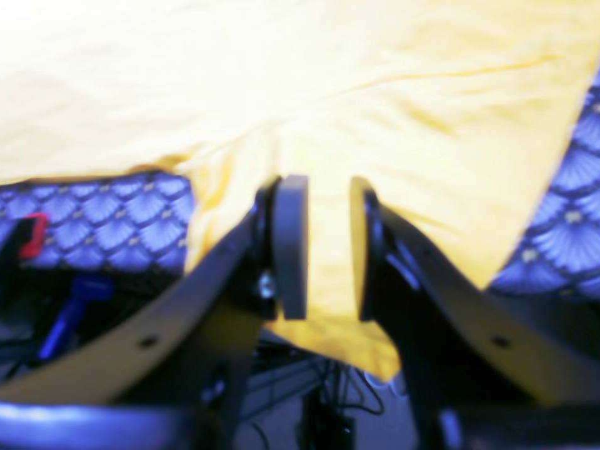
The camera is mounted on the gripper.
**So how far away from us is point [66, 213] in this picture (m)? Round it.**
0.27 m

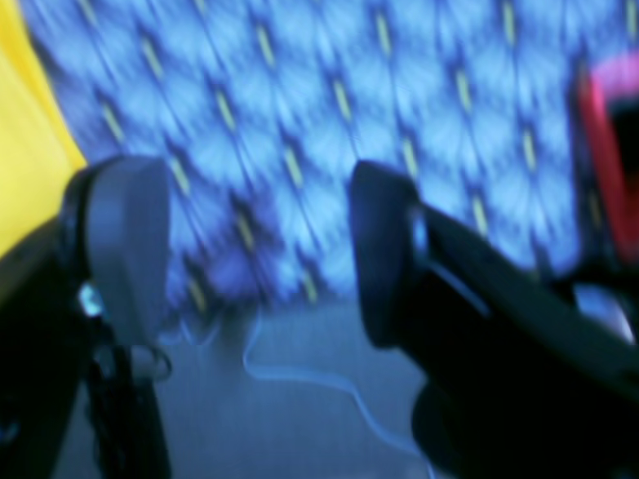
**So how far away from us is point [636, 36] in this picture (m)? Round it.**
0.16 m

